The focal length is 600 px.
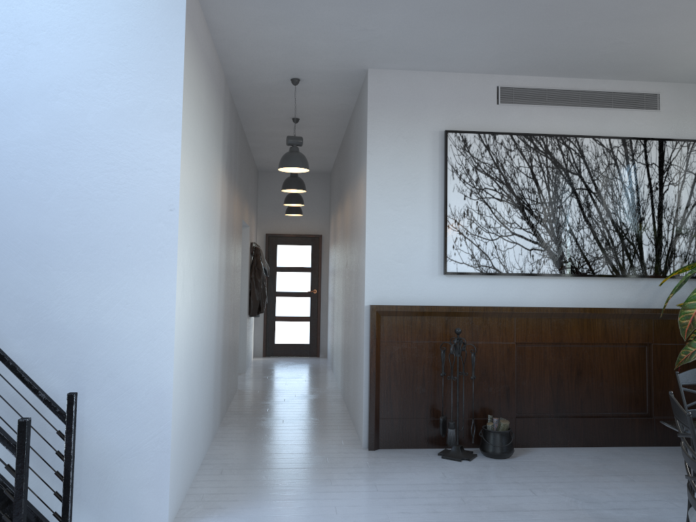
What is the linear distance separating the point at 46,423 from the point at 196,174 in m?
1.78

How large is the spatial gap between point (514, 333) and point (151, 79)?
3602mm

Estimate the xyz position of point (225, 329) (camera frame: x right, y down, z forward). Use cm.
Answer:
(-125, 95, 616)

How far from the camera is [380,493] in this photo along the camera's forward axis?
4.09m

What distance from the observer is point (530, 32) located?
4.52 m

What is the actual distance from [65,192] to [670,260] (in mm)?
4985

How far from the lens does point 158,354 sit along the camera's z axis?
137 inches

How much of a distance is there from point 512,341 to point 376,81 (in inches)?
102

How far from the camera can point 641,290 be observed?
17.9ft

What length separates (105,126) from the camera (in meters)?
3.53

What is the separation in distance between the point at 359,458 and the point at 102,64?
3448 millimetres

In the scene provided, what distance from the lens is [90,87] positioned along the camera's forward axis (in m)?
3.54

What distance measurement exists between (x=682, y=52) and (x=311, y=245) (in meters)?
7.09

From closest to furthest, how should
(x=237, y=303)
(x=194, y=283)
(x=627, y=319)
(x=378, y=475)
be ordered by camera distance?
(x=194, y=283), (x=378, y=475), (x=627, y=319), (x=237, y=303)

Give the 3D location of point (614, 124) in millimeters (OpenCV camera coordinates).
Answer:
(2447, -1028, 5524)

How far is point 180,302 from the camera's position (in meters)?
3.65

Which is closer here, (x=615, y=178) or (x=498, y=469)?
(x=498, y=469)

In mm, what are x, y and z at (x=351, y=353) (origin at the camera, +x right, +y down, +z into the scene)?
(39, 1209, 6263)

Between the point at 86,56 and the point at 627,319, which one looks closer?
the point at 86,56

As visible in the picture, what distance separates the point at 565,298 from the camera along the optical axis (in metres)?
5.38

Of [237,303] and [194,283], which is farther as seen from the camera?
[237,303]

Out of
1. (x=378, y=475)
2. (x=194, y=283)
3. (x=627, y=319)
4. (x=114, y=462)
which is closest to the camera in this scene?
(x=114, y=462)

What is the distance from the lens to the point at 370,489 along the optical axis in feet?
13.7
